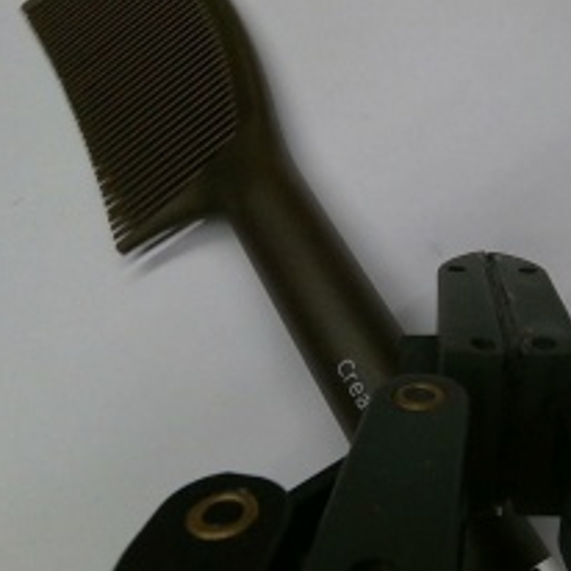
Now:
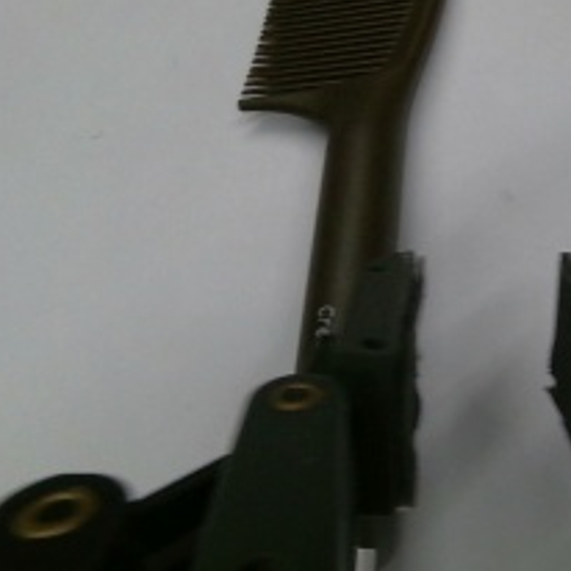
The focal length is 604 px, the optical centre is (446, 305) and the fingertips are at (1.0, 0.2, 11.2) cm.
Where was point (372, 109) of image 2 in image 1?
[257, 163]
